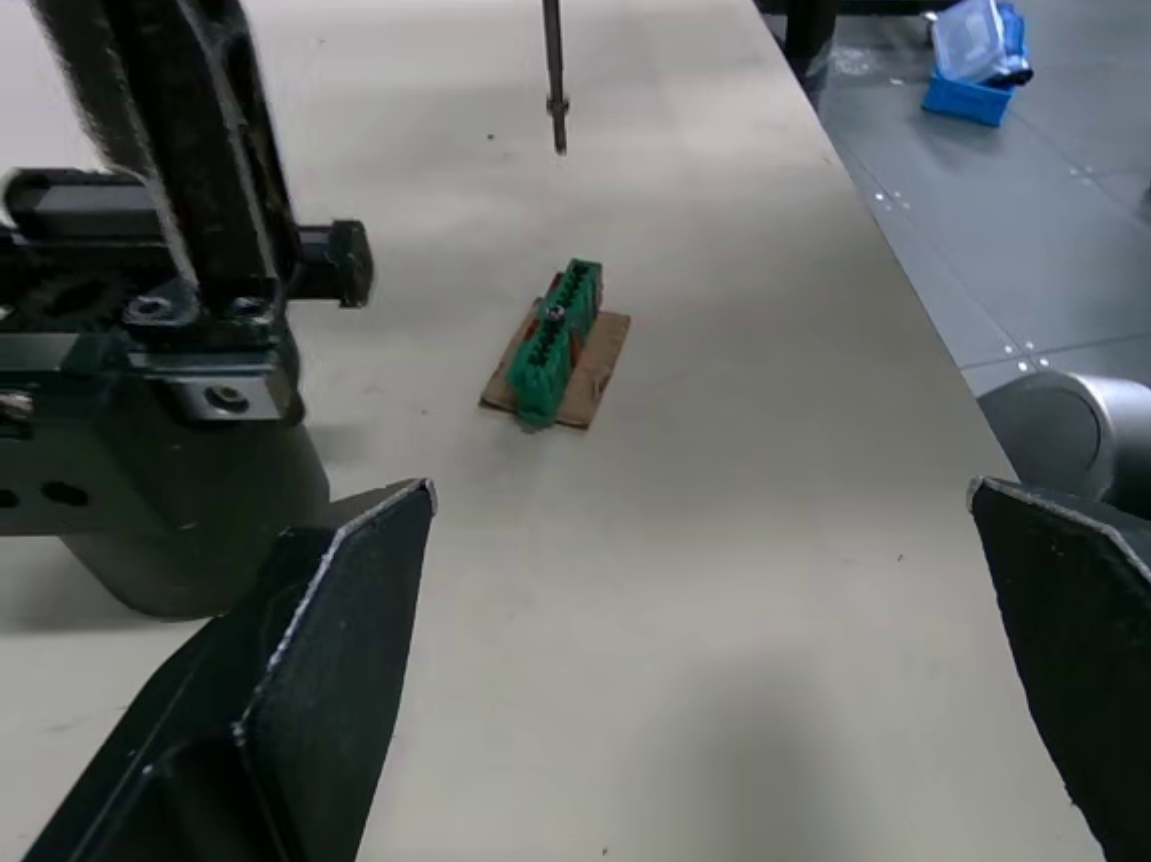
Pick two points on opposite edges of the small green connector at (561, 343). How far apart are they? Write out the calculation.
Real span ≈ 1.3 cm
Endpoints: (528, 329), (580, 351)
Span in the image = √((580 − 528)² + (351 − 329)²) = 56 px
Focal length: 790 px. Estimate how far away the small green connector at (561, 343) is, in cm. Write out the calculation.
Distance from the camera = focal length × real span ÷ span in the image = 790 × 1.3 ÷ 56 = 18.3 cm
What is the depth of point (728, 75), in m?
0.308
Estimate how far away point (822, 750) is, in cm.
13.8
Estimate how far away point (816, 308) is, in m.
0.217
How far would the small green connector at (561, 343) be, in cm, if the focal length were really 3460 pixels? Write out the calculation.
Distance from the camera = focal length × real span ÷ span in the image = 3460 × 1.3 ÷ 56 = 80.3 cm
